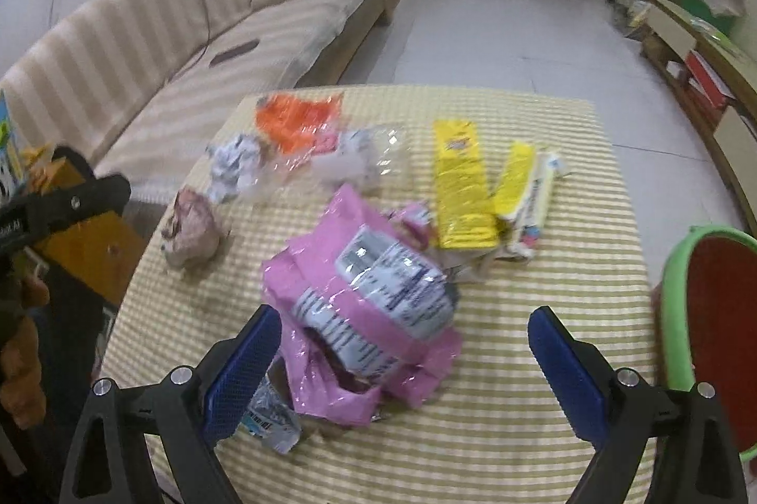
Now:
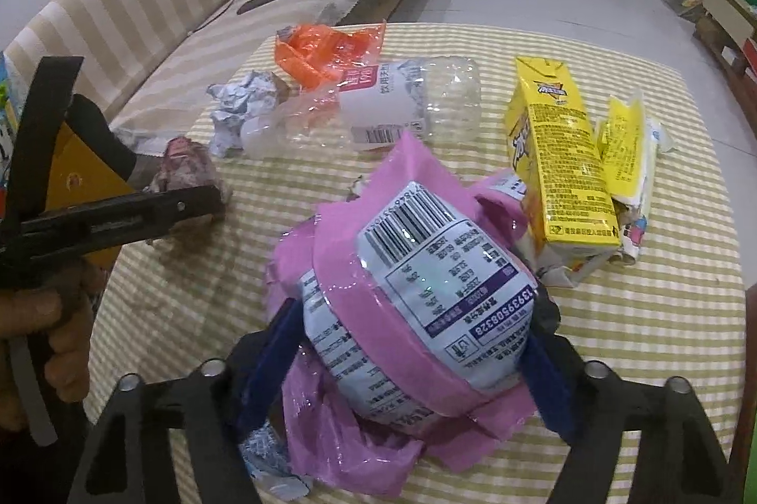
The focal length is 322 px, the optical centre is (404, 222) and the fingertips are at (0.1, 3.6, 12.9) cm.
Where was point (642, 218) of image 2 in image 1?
[533, 228]
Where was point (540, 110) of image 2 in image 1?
[446, 162]
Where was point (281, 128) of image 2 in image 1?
[268, 180]
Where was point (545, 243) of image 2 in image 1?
[444, 250]
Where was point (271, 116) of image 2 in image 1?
[259, 172]
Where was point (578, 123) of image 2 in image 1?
[474, 168]
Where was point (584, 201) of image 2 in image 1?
[470, 221]
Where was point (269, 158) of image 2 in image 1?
[258, 204]
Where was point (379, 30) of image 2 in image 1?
[337, 98]
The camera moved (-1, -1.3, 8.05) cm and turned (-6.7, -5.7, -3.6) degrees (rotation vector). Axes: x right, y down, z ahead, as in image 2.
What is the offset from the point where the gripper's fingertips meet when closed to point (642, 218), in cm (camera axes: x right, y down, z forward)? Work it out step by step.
In image 1: (533, 228)
Lens distortion: too large to triangulate
Estimated depth ≈ 15.0 cm
Right of the camera ≈ 13.9 cm
Down from the camera ≈ -0.2 cm
Offset = (right, down, depth) − fingertips = (13.9, -0.2, 15.0) − (0.1, 3.6, 12.9) = (13.8, -3.8, 2.1) cm
Between the fingers? no
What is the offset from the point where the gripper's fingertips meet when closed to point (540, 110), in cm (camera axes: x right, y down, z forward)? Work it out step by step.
In image 1: (446, 162)
Lens distortion: too large to triangulate
Estimated depth ≈ 14.9 cm
Right of the camera ≈ 7.1 cm
Down from the camera ≈ -5.8 cm
Offset = (right, down, depth) − fingertips = (7.1, -5.8, 14.9) − (0.1, 3.6, 12.9) = (7.0, -9.4, 2.0) cm
Between the fingers? no
